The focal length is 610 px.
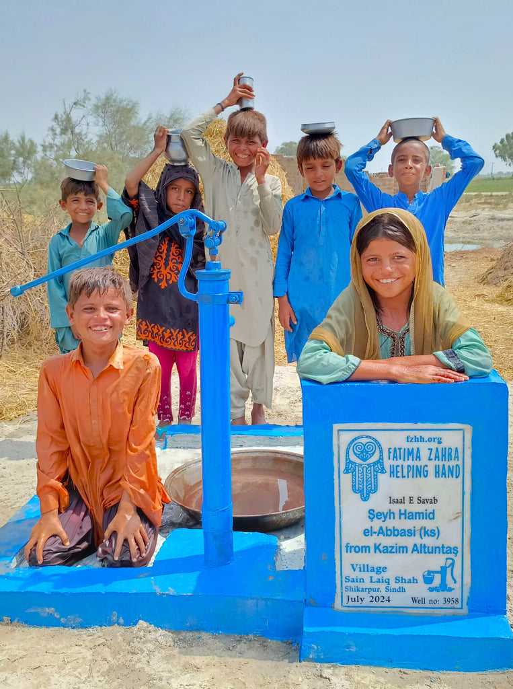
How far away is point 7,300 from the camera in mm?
6543

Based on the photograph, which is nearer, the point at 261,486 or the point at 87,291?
the point at 87,291

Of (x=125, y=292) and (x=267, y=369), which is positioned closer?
(x=125, y=292)

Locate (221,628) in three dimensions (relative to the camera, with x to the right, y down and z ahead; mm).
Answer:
(-118, 958, 2070)

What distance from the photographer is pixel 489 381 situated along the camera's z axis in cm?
181

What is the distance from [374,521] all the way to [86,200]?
243 centimetres

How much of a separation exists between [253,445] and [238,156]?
1663 millimetres

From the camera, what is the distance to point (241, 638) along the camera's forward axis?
6.73 ft

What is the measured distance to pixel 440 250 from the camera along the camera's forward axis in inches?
130

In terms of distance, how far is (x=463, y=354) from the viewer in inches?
74.0

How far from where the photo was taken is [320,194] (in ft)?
11.7

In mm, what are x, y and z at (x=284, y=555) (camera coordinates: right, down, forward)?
(108, 809, 2357)

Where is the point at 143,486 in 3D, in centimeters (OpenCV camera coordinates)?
(-43, 54, 235)

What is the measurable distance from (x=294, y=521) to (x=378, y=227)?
1.30m

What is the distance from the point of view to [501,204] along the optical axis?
96.9 feet

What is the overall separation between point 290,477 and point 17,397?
3009 millimetres

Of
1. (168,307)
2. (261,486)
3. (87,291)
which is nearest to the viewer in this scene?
(87,291)

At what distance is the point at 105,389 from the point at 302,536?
3.27 feet

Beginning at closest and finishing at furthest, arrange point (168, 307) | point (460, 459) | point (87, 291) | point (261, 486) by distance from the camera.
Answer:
point (460, 459) → point (87, 291) → point (261, 486) → point (168, 307)

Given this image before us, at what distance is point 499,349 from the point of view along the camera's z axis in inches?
267

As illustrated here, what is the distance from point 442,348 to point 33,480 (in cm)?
257

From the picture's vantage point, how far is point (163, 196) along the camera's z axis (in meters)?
3.54

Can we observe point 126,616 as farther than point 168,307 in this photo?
No
